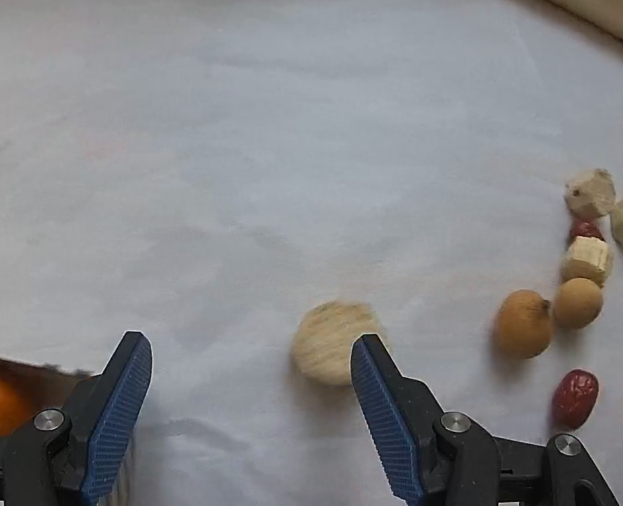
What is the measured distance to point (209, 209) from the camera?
0.552ft

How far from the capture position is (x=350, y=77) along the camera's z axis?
0.668ft

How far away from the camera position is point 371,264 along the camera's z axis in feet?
0.56

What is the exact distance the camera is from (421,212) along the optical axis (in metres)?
0.18

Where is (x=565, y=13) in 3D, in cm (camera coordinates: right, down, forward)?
(24.4, -21.2, 27.4)

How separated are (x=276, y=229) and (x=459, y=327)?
0.09m

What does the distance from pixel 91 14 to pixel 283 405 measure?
10.06 inches

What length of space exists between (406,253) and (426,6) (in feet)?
0.60

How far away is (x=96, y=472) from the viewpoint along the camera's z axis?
0.215 ft

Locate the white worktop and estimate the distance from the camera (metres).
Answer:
(188, 157), 0.175 metres

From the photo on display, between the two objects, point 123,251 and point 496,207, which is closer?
point 123,251

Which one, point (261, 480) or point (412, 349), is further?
point (412, 349)

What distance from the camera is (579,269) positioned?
0.548 ft

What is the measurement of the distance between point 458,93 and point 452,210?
0.253 feet

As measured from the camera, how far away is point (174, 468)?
0.13m

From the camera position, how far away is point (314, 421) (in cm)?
14.5

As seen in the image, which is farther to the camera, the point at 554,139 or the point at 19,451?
the point at 554,139

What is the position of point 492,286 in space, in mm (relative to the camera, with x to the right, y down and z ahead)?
(83, 15, 174)
